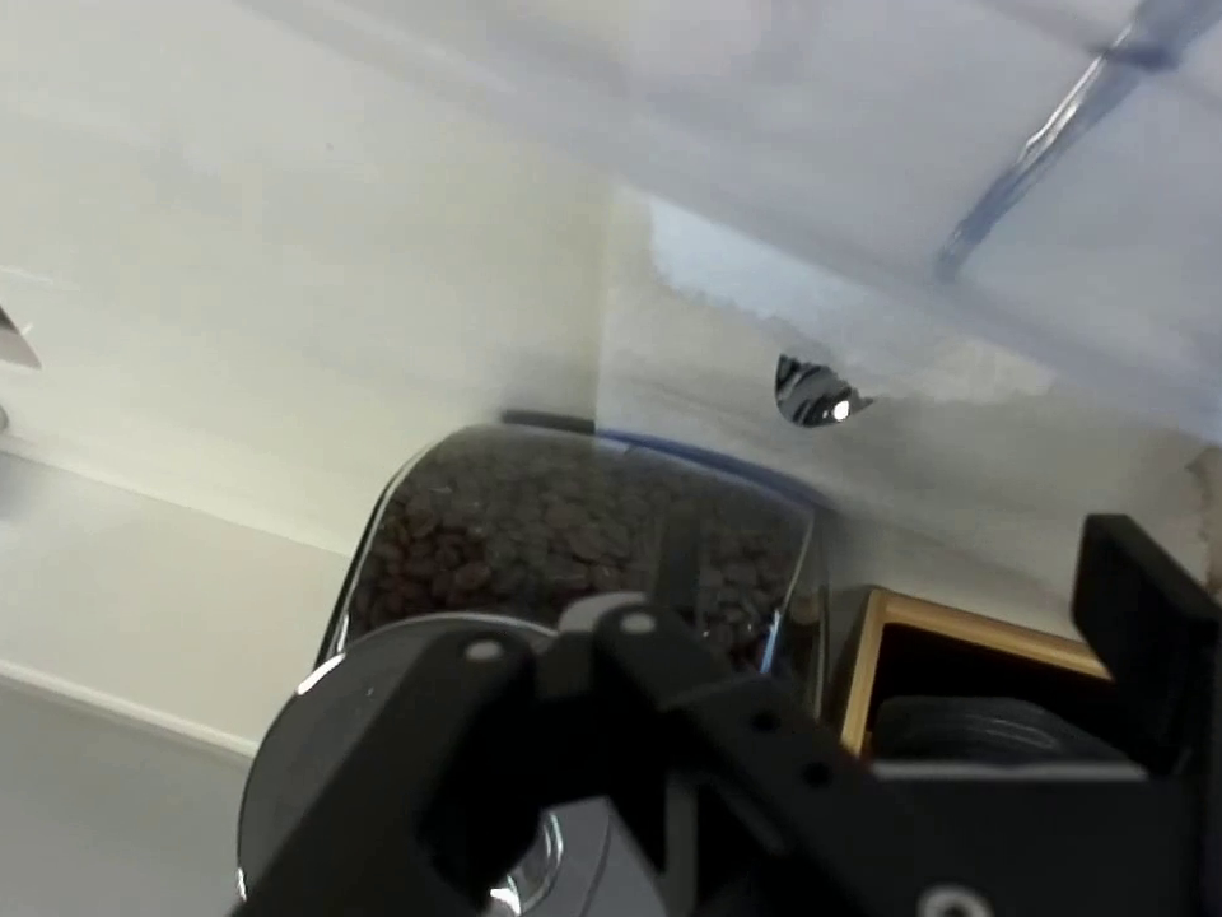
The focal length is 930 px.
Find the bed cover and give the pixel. The camera can't see the bed cover from here.
